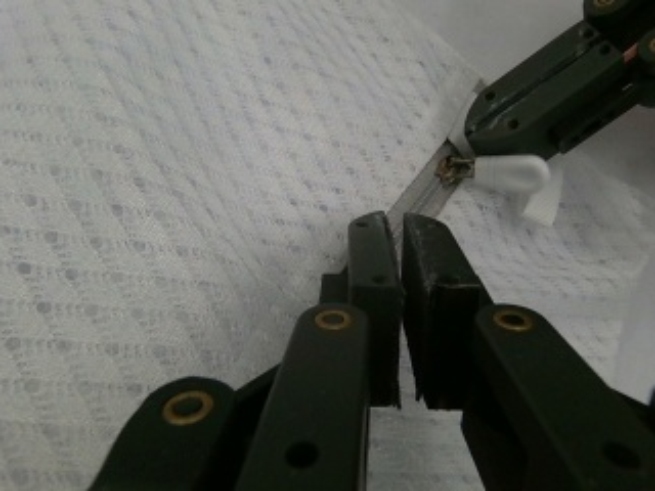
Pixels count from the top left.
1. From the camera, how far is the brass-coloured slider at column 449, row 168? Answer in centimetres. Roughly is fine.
13
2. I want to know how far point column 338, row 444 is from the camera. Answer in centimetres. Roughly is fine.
5
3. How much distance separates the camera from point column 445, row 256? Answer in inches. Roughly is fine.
3
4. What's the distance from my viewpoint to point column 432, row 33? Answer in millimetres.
152
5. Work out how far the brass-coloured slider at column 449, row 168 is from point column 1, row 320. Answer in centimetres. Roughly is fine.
12
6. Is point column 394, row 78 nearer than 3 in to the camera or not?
no
